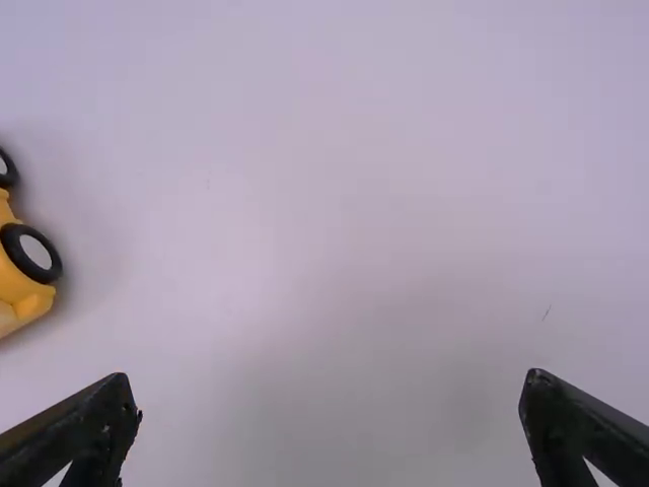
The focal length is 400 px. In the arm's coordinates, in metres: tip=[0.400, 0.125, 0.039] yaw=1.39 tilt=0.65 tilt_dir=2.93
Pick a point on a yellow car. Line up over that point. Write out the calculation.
Yellow car: at (30, 261)
Going straight down, the gripper lands at: (325, 365)
Gap right in the picture ≈ -0.113 m
Gap up in the picture ≈ 0.040 m
Picture right, in the arm's axes = (cos(yaw), sin(yaw)) = (cos(1.39), sin(1.39)) = (0.180, 0.984)
Picture up, in the arm's axes = (-sin(yaw), cos(yaw)) = (-0.984, 0.180)
Move = gap right × picture right + gap up × picture up = -0.113 × (0.180, 0.984) + 0.040 × (-0.984, 0.180) = (-0.060, -0.104) m
Goal = tip + move = (0.400, 0.125) + (-0.060, -0.104) = (0.340, 0.021) m
Length of the move = √((-0.060)² + (-0.104)²) = 0.120 m
Lined up before moving (within 0.02 m)? 0.120 ≥ 0.02, so no
